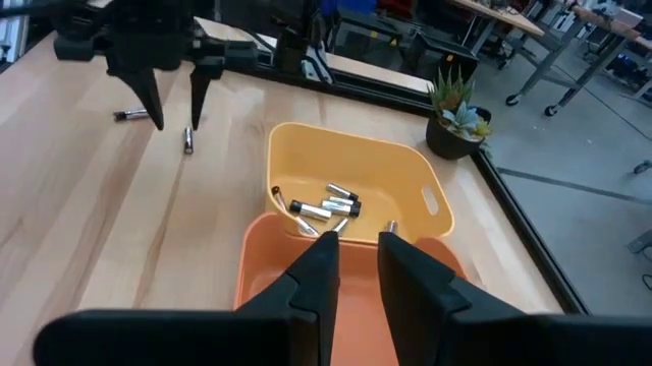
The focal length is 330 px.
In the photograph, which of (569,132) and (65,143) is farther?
(569,132)

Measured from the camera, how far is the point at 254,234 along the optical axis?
0.275 m

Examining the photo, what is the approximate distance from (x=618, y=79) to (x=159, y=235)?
679.7cm

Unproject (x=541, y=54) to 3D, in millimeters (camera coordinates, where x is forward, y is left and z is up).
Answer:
(3469, -2273, 1397)

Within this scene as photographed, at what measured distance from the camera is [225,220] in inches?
13.85

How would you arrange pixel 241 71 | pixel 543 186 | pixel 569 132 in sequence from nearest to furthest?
pixel 241 71 → pixel 543 186 → pixel 569 132

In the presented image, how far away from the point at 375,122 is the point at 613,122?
4828mm

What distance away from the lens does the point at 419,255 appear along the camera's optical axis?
85 millimetres

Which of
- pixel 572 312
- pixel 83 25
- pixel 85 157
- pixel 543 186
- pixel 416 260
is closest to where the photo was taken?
pixel 416 260

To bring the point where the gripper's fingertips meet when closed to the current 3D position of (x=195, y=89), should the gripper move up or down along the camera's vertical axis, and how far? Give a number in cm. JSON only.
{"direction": "up", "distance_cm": 12.0}

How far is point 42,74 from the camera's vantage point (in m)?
0.414

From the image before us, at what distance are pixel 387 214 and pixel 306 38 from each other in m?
0.330

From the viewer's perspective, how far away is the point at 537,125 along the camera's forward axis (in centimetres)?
312.1

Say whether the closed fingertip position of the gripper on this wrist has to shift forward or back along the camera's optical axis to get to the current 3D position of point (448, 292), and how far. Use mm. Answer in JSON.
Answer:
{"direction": "back", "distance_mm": 44}

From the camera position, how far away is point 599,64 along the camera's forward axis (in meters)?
3.104

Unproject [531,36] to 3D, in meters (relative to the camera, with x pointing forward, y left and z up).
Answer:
(2.784, -1.737, 1.278)

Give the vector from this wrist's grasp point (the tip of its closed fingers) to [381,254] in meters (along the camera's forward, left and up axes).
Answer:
(-0.011, -0.006, -0.002)

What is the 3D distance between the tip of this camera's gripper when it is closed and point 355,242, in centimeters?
21.4

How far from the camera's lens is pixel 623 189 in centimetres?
272.8

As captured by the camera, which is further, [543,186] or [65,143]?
[543,186]

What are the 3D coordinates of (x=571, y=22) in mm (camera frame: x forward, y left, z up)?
(2800, -2089, 1400)

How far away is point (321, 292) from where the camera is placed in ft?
0.212

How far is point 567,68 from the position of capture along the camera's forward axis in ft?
12.144

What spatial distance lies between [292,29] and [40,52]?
354 mm

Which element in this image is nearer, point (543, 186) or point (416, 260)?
point (416, 260)

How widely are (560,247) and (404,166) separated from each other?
1979 millimetres

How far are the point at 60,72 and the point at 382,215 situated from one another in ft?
1.510
